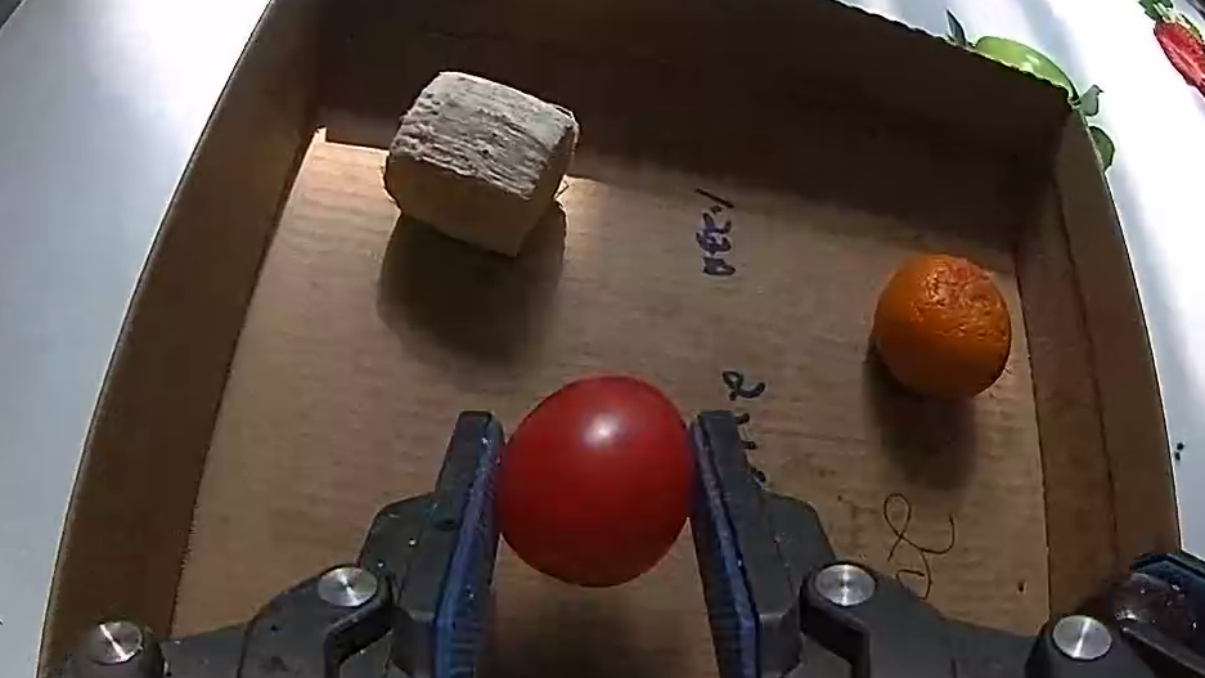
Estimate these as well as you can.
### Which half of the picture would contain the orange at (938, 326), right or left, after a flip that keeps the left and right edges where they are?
Right.

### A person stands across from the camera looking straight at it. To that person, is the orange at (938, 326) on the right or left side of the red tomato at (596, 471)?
Left.

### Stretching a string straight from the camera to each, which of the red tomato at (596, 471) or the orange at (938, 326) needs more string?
The orange.

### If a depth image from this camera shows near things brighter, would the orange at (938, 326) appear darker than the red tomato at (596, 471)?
Yes.

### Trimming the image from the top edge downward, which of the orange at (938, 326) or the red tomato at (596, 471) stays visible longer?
The red tomato.

